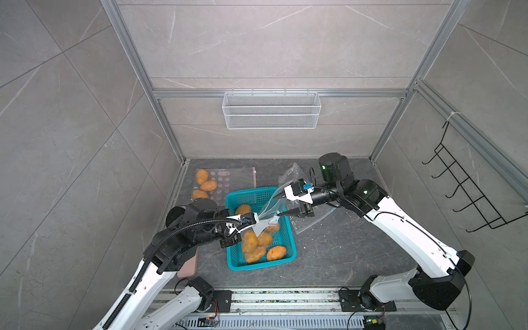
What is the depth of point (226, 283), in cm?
79.3
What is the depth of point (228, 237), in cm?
55.6
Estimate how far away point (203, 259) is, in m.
0.856
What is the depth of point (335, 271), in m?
0.825
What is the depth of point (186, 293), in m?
0.617
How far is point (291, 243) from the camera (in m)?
0.788
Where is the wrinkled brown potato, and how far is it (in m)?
(202, 175), 1.085 m
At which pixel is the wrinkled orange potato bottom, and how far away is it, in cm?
(277, 253), 80.9 cm
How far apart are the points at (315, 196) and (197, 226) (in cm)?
30.7
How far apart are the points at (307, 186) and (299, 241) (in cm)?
51.4
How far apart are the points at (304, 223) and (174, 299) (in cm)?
59.9
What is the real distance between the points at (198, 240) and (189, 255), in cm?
4.4
